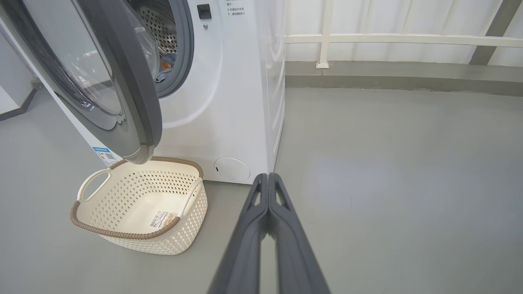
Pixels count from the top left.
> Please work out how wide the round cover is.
Approximately 103 millimetres.
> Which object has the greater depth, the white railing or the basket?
The white railing.
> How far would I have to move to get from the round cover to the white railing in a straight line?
Approximately 1051 millimetres.
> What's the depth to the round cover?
Approximately 558 millimetres.
